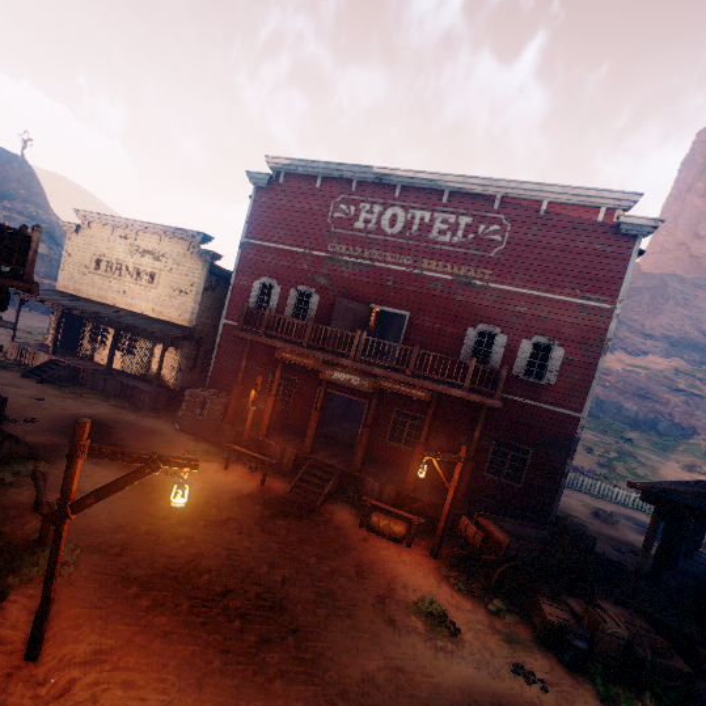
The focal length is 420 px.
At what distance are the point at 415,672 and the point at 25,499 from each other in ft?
29.7

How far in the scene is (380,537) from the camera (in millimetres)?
12293

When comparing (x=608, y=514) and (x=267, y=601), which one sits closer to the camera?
(x=267, y=601)

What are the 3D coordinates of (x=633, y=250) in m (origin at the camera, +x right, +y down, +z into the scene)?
(9.75, -3.53, 15.60)

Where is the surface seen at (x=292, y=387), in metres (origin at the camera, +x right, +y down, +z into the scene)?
(-2.84, 1.60, 19.15)

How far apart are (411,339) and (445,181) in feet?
21.1

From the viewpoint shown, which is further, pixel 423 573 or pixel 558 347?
pixel 558 347

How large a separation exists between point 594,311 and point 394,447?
8.94 metres

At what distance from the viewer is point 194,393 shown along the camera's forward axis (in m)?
17.4

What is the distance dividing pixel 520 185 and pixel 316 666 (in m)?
16.6

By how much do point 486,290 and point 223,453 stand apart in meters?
12.1

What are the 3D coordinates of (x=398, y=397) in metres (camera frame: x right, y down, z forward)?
(1.85, 1.89, 17.54)

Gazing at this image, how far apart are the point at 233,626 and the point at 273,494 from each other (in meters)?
6.41

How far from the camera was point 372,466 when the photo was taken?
16.2 m

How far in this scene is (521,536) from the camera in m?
12.2

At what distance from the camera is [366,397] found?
18.0 m

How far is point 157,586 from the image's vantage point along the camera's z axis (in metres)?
7.39

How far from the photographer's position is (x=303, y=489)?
14.5m

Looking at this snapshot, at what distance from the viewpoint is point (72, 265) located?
76.7 feet

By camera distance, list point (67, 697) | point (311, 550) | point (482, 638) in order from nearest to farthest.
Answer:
point (67, 697) → point (482, 638) → point (311, 550)

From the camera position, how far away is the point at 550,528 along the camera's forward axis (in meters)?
12.5

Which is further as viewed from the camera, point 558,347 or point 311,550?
point 558,347

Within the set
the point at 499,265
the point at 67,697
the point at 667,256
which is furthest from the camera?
the point at 667,256
